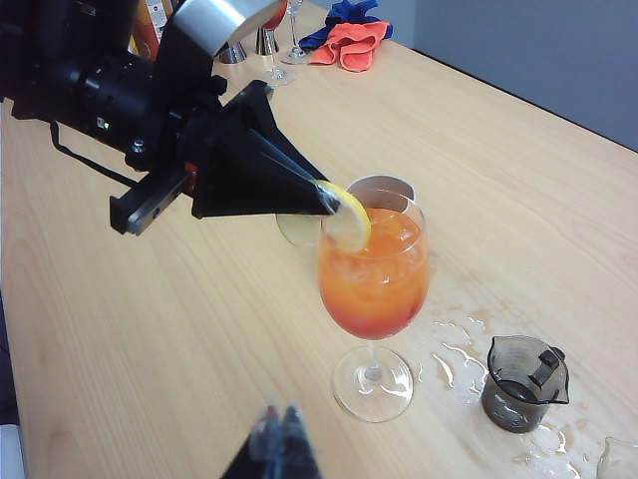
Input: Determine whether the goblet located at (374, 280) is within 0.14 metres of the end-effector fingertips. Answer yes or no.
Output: No.
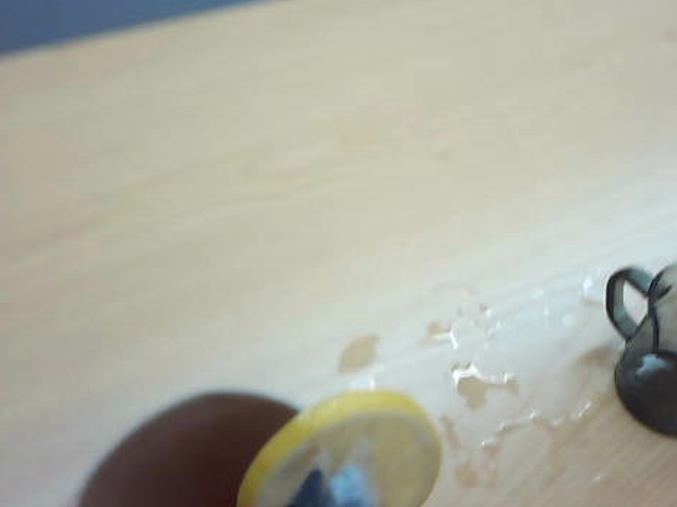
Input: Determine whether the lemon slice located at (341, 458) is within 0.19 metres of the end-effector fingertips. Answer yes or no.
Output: Yes.
